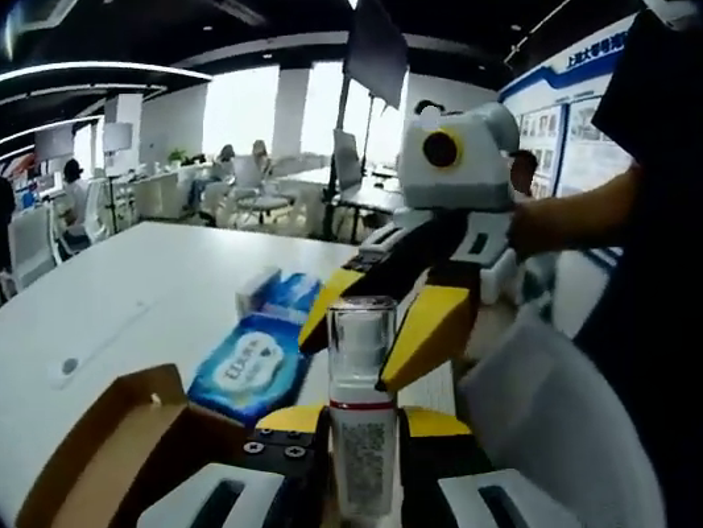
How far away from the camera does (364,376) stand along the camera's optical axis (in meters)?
0.097

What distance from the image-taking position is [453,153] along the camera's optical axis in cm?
15.4

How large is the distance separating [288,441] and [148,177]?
3.921 meters

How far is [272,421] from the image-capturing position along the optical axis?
0.087 meters

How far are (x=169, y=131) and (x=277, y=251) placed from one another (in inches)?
212.35

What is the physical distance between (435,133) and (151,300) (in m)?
0.599

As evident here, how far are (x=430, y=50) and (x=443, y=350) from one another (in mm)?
4103

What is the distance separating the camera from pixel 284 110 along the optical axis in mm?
3930

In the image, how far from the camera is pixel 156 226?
90.9 cm

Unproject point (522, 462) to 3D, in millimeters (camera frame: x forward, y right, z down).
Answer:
(203, 184, 214)

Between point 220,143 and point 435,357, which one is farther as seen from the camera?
point 220,143

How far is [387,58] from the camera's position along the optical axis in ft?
2.643

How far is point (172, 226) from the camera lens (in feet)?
2.999

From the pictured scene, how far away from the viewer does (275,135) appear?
4108mm

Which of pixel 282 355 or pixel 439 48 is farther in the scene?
pixel 439 48

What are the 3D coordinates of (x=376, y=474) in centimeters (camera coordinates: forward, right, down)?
(8.6, 0.9, 8.2)

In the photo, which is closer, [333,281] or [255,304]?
[333,281]
